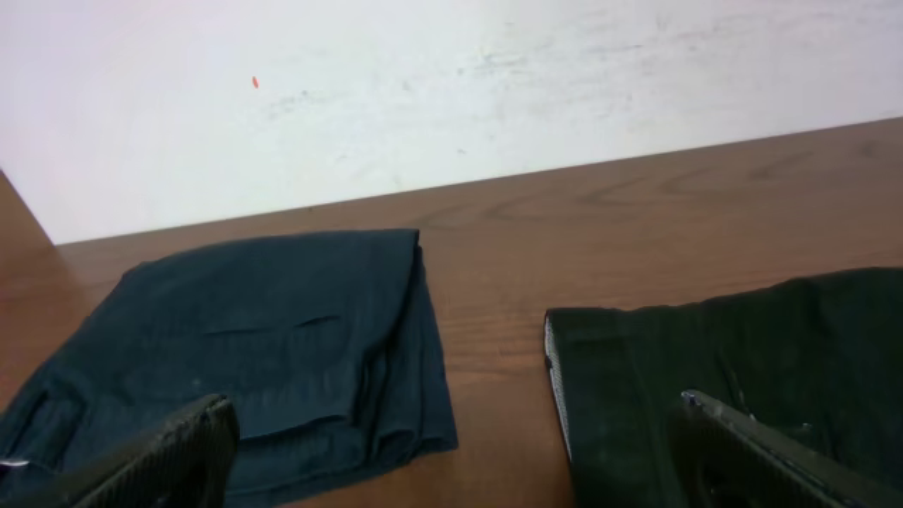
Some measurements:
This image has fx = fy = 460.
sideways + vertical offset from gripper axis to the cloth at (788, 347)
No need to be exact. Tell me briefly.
The gripper should go 210 mm right and 106 mm down.
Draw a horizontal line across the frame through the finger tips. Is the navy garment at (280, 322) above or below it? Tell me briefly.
In the frame, the navy garment at (280, 322) is above the finger tips.
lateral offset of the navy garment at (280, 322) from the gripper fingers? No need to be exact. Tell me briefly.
Approximately 122 mm left.
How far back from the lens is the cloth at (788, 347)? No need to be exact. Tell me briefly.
The depth is 286 mm.
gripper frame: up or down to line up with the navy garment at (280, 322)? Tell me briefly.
It's down in the gripper's frame.
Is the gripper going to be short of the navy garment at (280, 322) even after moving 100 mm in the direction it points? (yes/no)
yes
